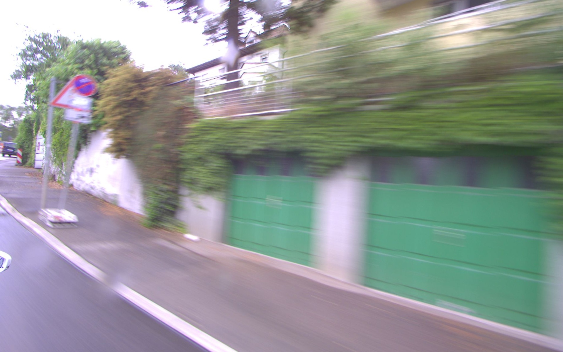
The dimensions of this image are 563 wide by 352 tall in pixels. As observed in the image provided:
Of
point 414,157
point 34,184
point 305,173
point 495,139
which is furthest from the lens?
point 34,184

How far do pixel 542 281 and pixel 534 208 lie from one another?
0.84 meters

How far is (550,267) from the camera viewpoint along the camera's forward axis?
3.42m

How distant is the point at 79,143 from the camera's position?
36.3 feet

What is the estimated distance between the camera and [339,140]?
457 centimetres

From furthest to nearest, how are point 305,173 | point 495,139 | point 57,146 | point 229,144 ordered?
point 57,146 → point 229,144 → point 305,173 → point 495,139

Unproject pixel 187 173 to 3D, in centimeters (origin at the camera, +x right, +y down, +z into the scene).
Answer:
(-226, -24, 690)

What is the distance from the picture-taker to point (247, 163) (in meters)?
6.11

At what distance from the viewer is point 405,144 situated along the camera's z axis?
4.03 meters

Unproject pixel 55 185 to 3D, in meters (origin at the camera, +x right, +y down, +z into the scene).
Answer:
(-9.77, 0.07, 12.43)

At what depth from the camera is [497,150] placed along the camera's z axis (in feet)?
12.3

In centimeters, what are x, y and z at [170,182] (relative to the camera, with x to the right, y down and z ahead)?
(-267, -3, 689)

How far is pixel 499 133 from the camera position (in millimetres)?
3519

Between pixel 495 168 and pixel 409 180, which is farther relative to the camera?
pixel 409 180

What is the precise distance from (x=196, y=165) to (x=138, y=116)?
257cm

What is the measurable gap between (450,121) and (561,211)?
5.17 ft

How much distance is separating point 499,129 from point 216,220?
200 inches

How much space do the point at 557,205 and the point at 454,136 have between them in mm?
1295

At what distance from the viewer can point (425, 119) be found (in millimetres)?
3950

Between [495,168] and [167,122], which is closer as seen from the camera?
[495,168]

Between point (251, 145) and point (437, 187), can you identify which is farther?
point (251, 145)

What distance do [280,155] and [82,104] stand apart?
5.72 meters

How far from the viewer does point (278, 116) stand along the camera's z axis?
18.3 ft
